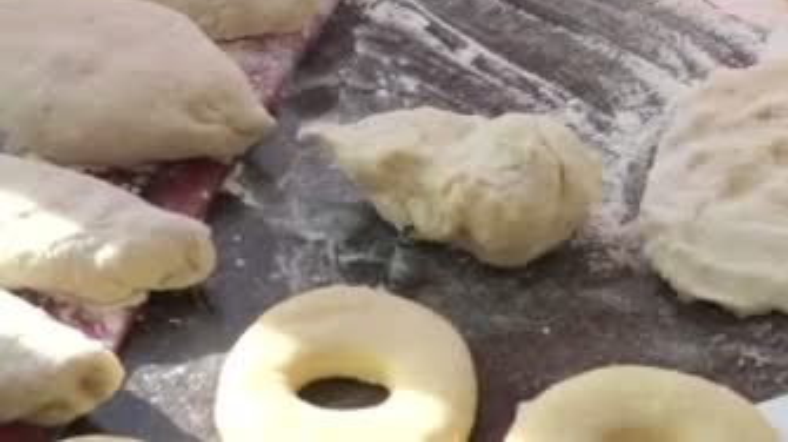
Operator: The dough scraps at 471,179: more than 200 cm from the lens or not?
1: No 2: Yes
Robot: 1: No
Operator: please estimate depth for the point at 217,156
1: 117.6 cm 2: 193.0 cm 3: 71.7 cm
Robot: 1: 117.6 cm
Operator: More than 60 cm between the camera and the point at 177,116?
1: No 2: Yes
Robot: 2: Yes
Operator: The point at 88,316 — depth?
1: 242.6 cm 2: 164.8 cm 3: 76.1 cm 4: 112.0 cm
Robot: 4: 112.0 cm
Operator: Work out how far the point at 716,259 is from the camera's viewpoint.
1: 114.3 cm 2: 64.9 cm
Robot: 1: 114.3 cm
Operator: How much distance lies between the point at 217,156 and the dough scraps at 471,179, point to point?
1: 16.5 cm 2: 10.3 cm
Robot: 2: 10.3 cm
Operator: Work out how far the point at 177,116 is from the point at 716,259.
1: 38.6 cm 2: 73.6 cm 3: 20.2 cm 4: 140.3 cm
Robot: 3: 20.2 cm
